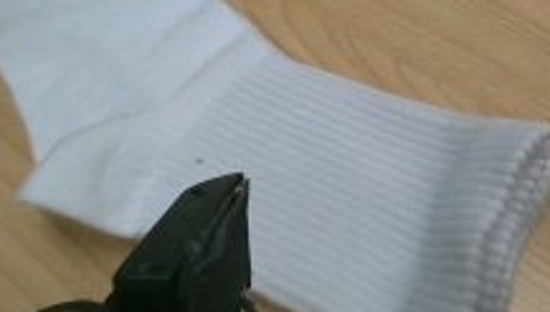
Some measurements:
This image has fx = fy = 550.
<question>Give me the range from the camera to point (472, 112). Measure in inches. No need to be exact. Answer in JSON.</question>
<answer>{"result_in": 7}</answer>
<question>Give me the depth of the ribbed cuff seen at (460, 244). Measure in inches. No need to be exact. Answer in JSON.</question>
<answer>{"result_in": 5}</answer>
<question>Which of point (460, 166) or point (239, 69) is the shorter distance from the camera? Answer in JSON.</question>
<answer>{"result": "point (460, 166)"}</answer>
